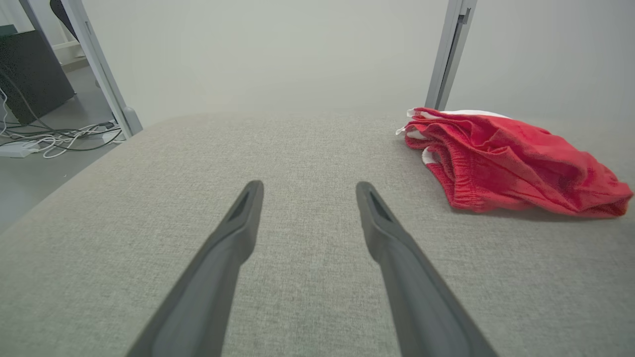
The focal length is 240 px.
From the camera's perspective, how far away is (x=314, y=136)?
0.338 meters

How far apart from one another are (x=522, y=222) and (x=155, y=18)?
0.872 meters

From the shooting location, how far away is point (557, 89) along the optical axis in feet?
2.041

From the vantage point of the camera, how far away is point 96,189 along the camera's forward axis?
10.78 inches

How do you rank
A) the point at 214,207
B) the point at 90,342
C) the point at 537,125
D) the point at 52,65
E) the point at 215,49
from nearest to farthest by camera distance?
1. the point at 90,342
2. the point at 214,207
3. the point at 537,125
4. the point at 215,49
5. the point at 52,65

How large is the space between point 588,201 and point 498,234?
0.241 feet

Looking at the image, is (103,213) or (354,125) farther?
(354,125)

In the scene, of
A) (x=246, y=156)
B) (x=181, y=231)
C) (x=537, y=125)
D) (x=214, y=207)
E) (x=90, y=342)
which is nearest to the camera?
(x=90, y=342)

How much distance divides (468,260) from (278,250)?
142 millimetres

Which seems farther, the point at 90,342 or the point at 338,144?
the point at 338,144

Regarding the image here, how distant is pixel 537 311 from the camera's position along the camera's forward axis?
0.147 metres

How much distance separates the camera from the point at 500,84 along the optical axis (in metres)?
0.638

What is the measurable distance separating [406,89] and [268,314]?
0.662 m

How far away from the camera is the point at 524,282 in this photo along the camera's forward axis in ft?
0.525

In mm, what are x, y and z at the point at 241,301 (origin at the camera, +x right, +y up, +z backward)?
(-51, -88, -163)

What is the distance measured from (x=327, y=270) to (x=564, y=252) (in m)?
0.180

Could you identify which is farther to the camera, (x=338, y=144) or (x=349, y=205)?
(x=338, y=144)

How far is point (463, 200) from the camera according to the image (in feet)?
0.653

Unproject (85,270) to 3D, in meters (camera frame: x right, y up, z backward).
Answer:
(-0.185, -0.080, -0.186)

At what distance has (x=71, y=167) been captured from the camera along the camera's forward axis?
942 millimetres

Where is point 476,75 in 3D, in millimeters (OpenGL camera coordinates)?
(425, 256, -635)

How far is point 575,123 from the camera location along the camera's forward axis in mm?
367

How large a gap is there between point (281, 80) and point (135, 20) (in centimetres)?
42.5
